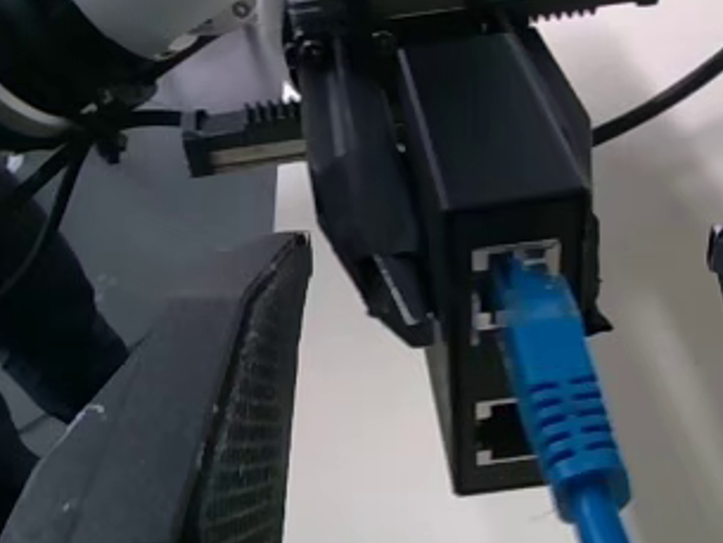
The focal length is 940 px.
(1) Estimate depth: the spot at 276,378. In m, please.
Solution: approx. 0.085 m
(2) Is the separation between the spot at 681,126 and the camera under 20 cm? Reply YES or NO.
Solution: NO
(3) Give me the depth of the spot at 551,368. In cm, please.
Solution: approx. 10.1 cm
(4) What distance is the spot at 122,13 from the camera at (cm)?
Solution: approx. 26.7 cm
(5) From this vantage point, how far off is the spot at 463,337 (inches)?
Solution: approx. 5.1 in
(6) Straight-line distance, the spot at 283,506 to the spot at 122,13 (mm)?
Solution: approx. 210 mm
